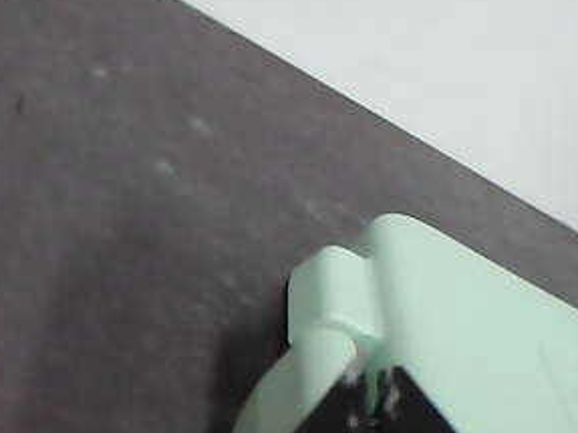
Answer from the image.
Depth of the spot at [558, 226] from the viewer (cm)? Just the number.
81

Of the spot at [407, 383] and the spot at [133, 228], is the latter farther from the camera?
yes

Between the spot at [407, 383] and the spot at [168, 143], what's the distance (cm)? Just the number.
40

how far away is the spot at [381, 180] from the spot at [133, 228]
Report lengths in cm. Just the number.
26

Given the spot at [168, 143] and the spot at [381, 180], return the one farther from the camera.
spot at [381, 180]

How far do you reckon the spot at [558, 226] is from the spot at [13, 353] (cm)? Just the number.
60

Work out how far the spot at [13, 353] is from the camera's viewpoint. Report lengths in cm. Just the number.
32

